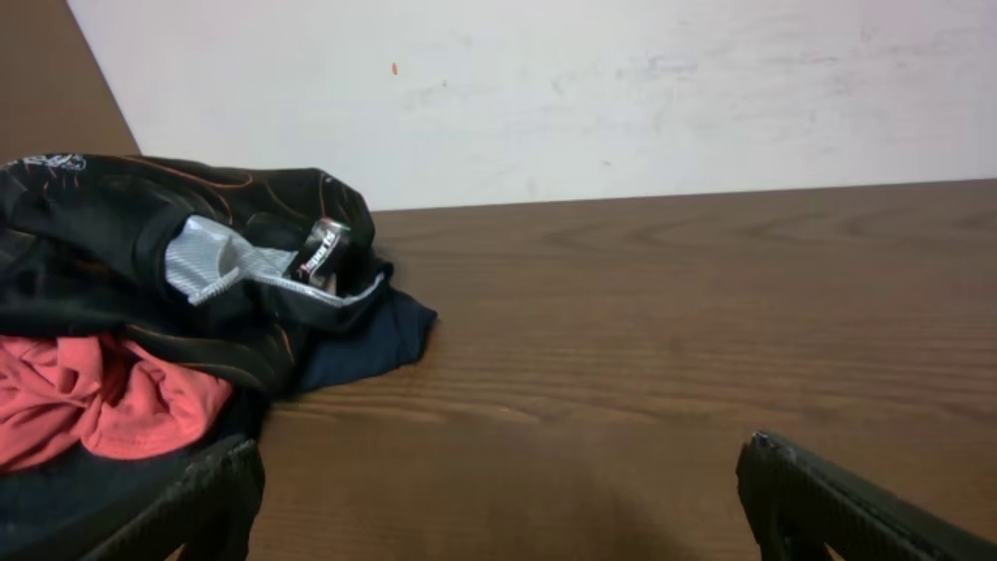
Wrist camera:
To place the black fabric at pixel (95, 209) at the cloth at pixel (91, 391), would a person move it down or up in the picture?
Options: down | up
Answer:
down
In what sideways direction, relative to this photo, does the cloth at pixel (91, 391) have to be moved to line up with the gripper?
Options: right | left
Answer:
right
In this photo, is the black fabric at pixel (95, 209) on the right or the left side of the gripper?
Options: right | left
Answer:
left
